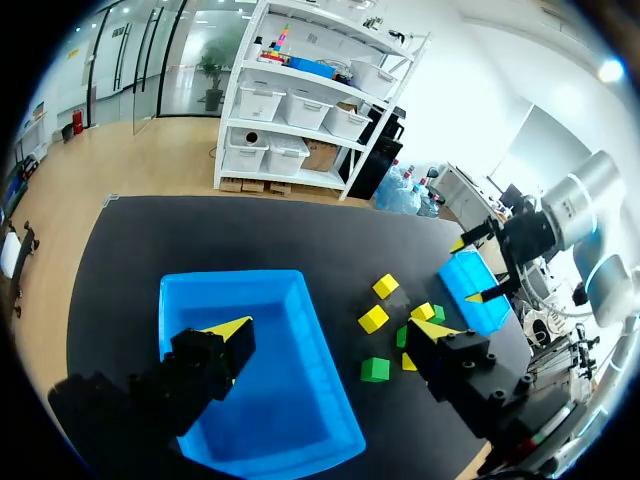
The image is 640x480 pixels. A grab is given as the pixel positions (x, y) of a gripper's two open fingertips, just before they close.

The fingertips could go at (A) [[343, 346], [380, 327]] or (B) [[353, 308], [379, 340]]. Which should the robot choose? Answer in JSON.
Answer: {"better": "B", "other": "finger_hits_object"}

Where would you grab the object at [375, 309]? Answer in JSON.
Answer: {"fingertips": [[360, 306], [381, 335]]}

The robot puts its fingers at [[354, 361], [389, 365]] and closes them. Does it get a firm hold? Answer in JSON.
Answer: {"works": true}

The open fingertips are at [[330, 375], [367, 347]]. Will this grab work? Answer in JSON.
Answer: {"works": false, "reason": "misses"}

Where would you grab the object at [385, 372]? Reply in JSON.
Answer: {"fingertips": [[352, 383], [384, 353]]}

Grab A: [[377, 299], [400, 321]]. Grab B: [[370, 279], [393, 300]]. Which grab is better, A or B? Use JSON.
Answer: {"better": "B", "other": "misses"}

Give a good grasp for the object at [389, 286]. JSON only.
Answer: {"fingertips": [[372, 275], [394, 301]]}

